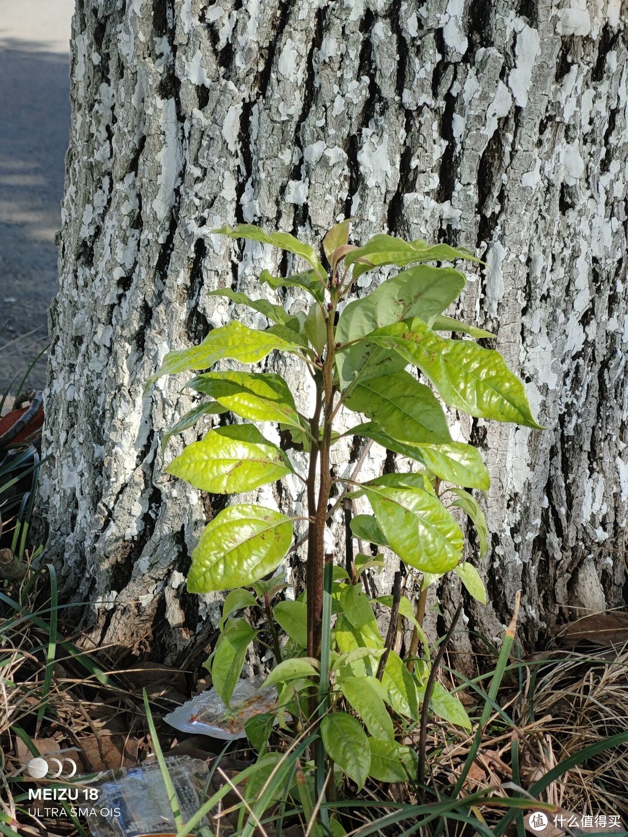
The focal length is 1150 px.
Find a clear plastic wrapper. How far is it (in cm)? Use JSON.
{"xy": [222, 715], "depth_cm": 114.3}
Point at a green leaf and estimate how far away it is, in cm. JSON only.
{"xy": [460, 372], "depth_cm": 86.3}
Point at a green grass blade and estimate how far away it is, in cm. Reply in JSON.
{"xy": [50, 648], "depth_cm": 117.0}
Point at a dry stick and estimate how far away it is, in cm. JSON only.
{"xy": [426, 701], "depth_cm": 96.3}
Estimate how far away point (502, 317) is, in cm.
118.4
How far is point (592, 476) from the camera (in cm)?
129.9
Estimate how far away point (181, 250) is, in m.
1.179
